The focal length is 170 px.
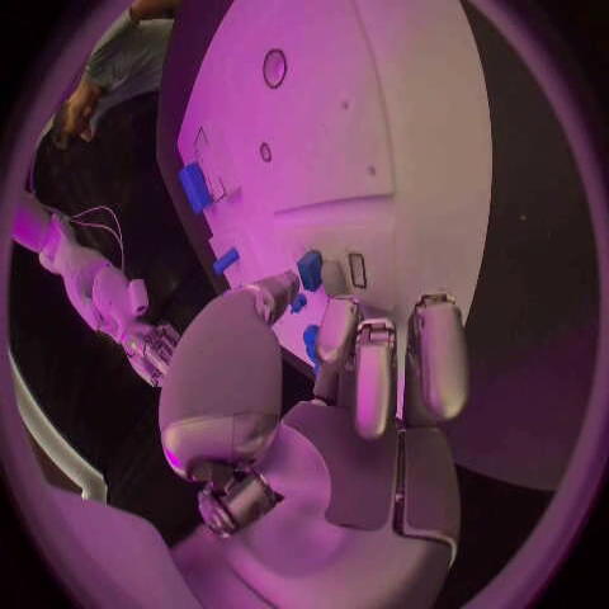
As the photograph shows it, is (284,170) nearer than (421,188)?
No

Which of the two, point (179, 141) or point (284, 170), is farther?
point (179, 141)

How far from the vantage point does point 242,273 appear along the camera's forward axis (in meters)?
0.27

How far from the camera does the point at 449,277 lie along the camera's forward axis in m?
0.08

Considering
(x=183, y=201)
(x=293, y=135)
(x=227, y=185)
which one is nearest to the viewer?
(x=293, y=135)

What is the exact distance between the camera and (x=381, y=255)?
10.0 cm

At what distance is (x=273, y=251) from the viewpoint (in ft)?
0.60

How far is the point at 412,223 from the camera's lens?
0.266 feet

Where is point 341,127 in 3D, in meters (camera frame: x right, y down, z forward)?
(0.018, -0.075, 0.071)

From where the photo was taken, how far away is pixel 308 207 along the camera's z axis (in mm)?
122

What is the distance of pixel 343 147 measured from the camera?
78 millimetres

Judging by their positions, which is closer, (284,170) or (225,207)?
(284,170)

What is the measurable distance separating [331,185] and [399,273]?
0.06 m

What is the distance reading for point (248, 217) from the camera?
182 mm

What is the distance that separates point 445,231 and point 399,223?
0.03 metres

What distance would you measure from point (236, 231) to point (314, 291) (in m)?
0.15

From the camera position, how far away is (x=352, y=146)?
0.244 ft

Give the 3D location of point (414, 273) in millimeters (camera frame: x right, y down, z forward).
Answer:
(67, -16, 95)

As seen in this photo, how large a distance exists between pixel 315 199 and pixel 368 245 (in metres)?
0.04

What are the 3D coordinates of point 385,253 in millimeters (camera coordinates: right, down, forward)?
(48, -26, 98)

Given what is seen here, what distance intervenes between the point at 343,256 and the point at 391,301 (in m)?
0.04

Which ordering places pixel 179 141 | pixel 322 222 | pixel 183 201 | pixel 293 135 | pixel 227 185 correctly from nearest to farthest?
pixel 293 135
pixel 322 222
pixel 227 185
pixel 179 141
pixel 183 201
